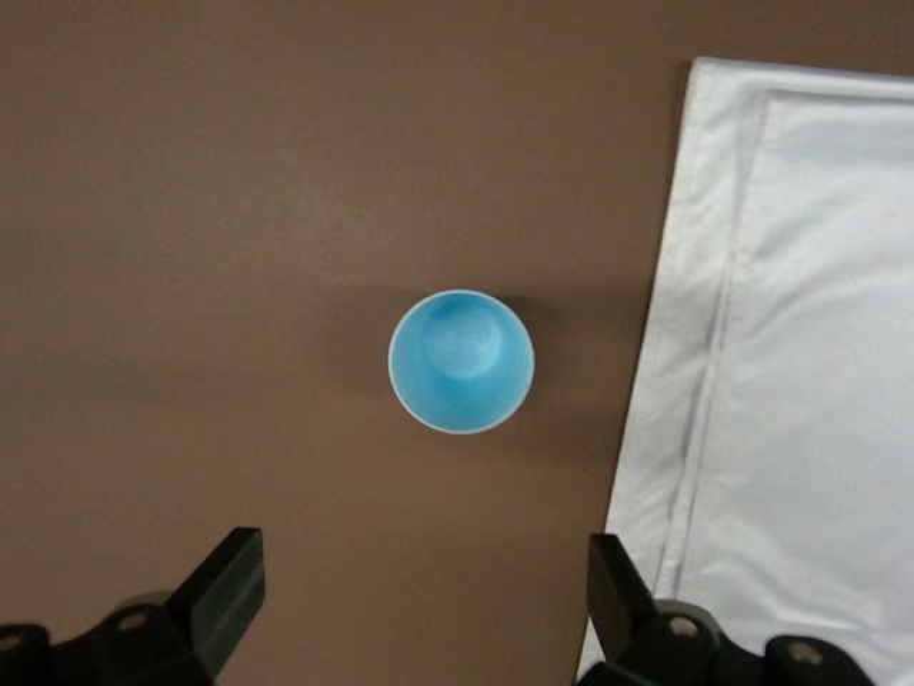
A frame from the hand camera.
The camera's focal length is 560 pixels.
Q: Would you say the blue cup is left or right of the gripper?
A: Right
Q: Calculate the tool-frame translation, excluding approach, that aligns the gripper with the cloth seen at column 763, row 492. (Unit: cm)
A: 21.9 cm right / 5.6 cm down
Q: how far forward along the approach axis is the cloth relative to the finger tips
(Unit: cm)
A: 21.3 cm
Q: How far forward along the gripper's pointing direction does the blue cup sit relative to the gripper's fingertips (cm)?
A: 21.0 cm
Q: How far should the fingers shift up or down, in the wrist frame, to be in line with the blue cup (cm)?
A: 4.3 cm up
